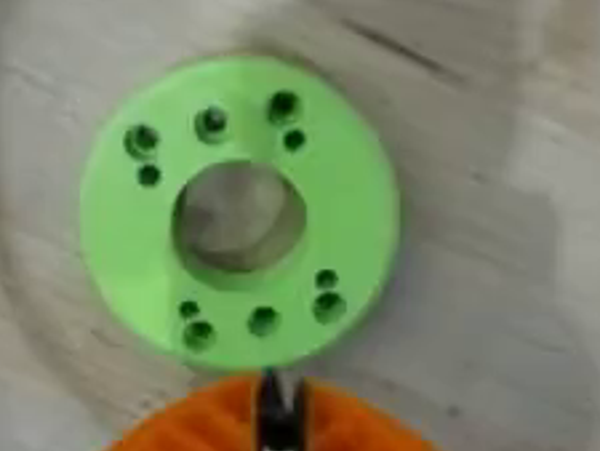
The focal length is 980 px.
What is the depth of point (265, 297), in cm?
27.5
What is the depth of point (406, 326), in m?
0.30
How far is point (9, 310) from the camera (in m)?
0.30
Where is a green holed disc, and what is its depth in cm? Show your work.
Location: (236, 110)
Opposite edges: (85, 221), (396, 205)
Size in the image = sqrt((396 - 85)**2 + (221 - 205)**2) = 311 px
Real size ~ 8.5 cm
Depth = focal length * real size / size in the image = 980 * 8.5 / 311 = 26.8 cm
